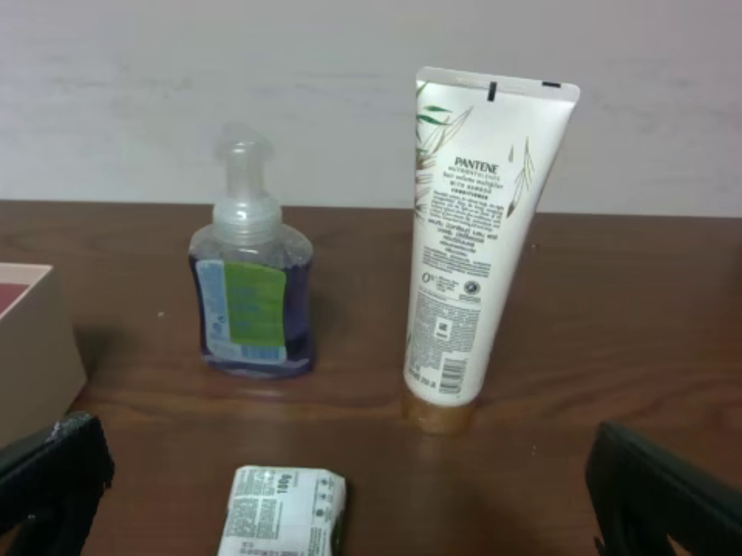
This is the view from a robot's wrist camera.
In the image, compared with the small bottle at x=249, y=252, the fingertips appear lower.
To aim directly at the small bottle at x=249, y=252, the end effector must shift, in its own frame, down.
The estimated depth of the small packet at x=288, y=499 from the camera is 0.241 m.
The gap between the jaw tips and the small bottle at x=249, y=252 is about 0.219 m.
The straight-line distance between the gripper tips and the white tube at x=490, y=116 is 0.183 m.
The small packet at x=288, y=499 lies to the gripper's left.
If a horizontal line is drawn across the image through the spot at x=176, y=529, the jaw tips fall above it.
